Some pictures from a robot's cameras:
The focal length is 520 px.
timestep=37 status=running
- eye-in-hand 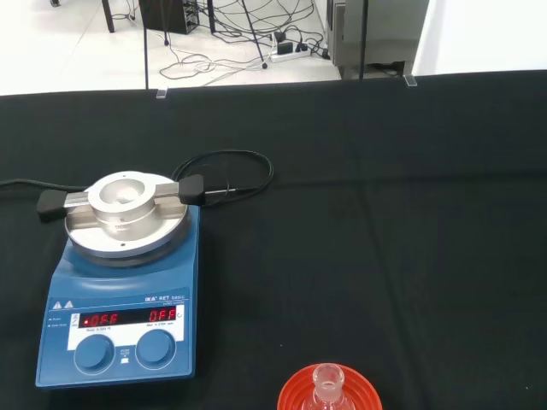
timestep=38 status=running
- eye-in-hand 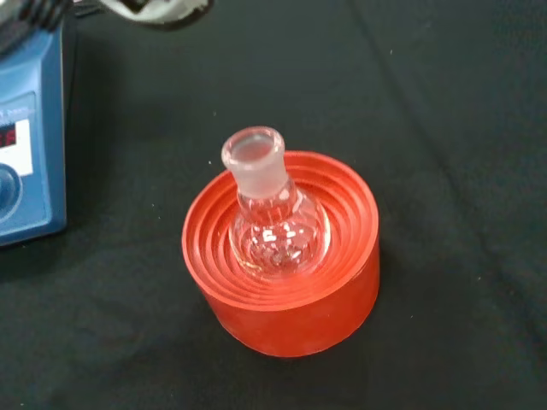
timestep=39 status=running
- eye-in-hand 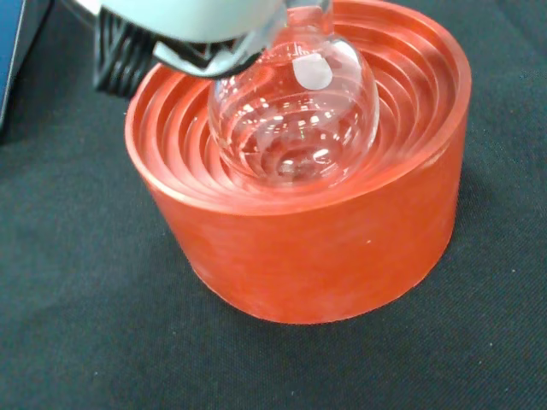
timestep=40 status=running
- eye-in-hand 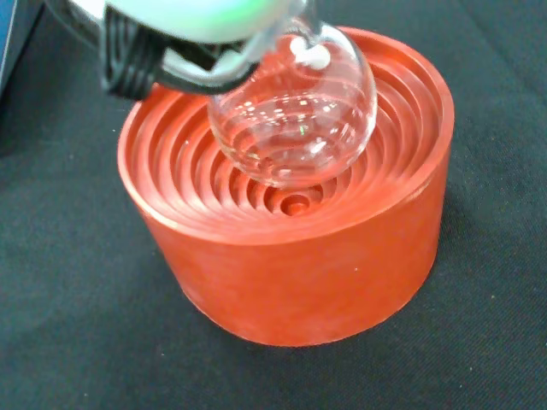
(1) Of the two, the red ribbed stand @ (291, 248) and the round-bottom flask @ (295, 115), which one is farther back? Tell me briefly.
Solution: The farther one is the round-bottom flask.
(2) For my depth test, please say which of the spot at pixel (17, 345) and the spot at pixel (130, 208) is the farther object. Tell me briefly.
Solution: The spot at pixel (130, 208), by depth.
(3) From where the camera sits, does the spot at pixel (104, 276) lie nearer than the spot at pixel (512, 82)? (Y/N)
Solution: Y
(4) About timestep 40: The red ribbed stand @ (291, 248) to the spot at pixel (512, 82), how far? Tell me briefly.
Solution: Best guess: 153 millimeters.
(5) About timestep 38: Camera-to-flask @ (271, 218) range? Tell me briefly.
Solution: 238 millimeters or so.
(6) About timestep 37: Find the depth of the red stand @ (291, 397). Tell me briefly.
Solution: About 487 millimeters.
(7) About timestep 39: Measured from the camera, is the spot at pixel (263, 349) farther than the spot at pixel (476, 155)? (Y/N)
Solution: N
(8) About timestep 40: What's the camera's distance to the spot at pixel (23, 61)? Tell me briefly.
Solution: The depth is 297 millimeters.
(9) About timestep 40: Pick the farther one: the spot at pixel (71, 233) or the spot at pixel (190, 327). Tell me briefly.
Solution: I'd go with the spot at pixel (71, 233).
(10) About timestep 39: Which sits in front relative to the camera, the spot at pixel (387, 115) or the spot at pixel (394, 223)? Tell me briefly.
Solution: The spot at pixel (394, 223).
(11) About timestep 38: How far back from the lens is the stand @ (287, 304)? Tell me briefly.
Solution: 221 millimeters.
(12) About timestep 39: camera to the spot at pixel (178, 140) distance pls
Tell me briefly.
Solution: Maybe 154 millimeters.
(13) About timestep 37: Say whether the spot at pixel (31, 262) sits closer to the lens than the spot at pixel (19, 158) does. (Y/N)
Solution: Y
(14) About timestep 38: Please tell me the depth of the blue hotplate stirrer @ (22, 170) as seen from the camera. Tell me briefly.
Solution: 322 millimeters from the camera.
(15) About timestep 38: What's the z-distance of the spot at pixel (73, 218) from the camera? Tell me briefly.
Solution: It's about 341 millimeters away.
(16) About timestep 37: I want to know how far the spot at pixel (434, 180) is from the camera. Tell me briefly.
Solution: The depth is 800 millimeters.
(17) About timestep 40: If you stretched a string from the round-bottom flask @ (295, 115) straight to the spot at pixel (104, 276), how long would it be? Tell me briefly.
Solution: Looks like 92 millimeters.
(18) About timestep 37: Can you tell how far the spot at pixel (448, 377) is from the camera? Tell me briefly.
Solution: 549 millimeters or so.
